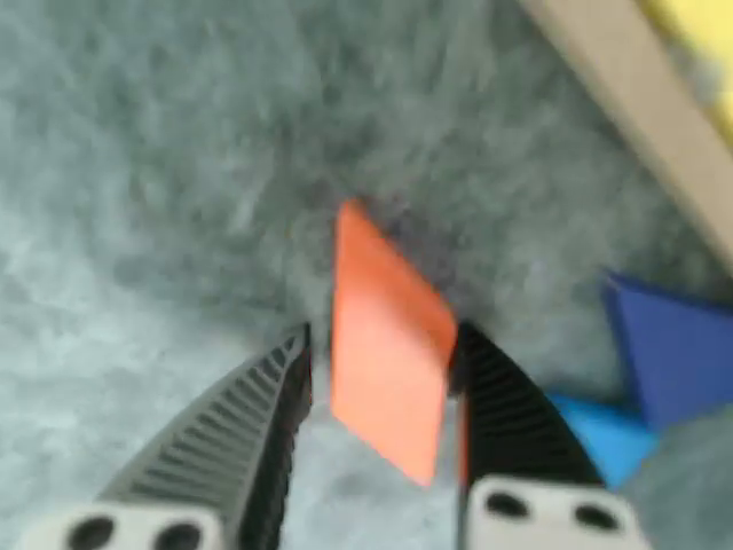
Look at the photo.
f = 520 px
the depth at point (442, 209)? 4.0 in.
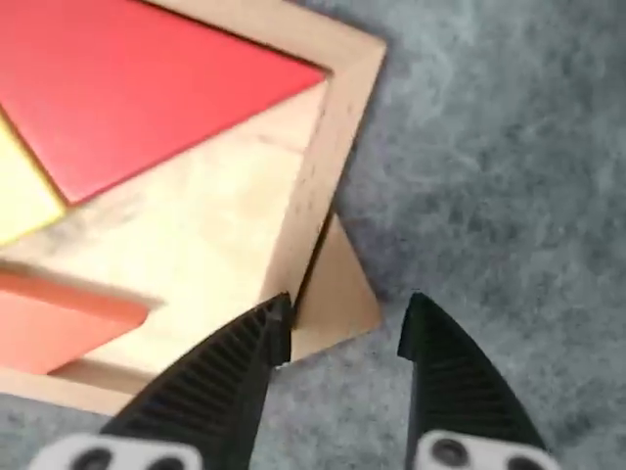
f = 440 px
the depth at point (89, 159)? 4.1 in.
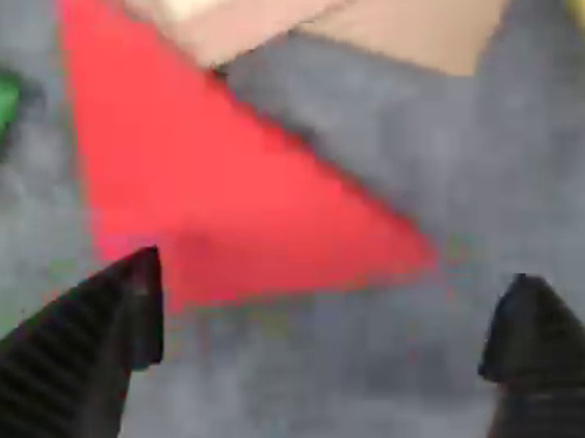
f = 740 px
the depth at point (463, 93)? 5.8 in.
